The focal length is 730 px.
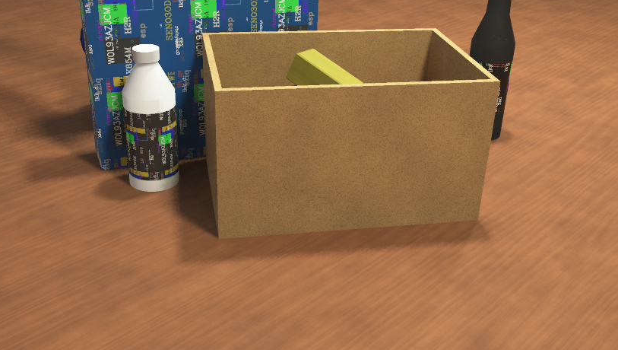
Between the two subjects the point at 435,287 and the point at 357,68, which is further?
the point at 357,68

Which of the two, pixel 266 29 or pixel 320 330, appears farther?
pixel 266 29

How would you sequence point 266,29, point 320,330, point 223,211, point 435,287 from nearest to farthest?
point 320,330
point 435,287
point 223,211
point 266,29

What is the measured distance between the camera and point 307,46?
0.92 metres

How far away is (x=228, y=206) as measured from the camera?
0.78 meters

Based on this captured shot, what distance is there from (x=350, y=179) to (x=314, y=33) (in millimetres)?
220

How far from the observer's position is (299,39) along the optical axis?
35.77 inches

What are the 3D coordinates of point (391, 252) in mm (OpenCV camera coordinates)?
(88, 83, 781)

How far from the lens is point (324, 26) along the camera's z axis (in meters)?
1.55

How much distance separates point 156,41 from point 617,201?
0.60m

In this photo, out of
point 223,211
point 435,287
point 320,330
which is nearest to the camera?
point 320,330

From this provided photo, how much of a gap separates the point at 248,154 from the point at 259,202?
5.9 cm

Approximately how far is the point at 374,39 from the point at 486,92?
0.20 meters

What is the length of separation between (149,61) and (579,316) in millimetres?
526

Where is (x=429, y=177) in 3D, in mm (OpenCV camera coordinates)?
(134, 3, 809)

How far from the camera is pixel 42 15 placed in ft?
5.08

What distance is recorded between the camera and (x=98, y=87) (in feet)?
2.87

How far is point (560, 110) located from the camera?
45.90 inches

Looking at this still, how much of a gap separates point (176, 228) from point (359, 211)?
0.20 metres

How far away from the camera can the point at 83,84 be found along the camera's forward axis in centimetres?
119.3

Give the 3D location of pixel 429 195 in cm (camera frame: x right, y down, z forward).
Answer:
(13.6, 2.3, 82.0)

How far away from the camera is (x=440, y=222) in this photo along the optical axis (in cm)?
84.0

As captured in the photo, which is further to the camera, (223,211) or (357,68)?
(357,68)
